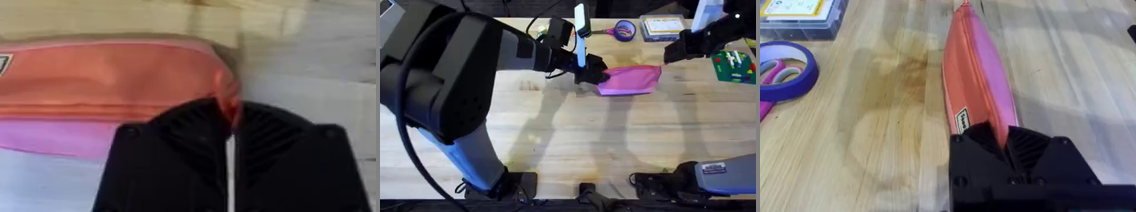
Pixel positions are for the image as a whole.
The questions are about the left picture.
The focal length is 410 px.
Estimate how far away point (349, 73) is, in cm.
29.9
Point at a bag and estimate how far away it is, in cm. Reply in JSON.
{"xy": [76, 82], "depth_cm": 23.6}
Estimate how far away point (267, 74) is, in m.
0.30
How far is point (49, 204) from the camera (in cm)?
35.2
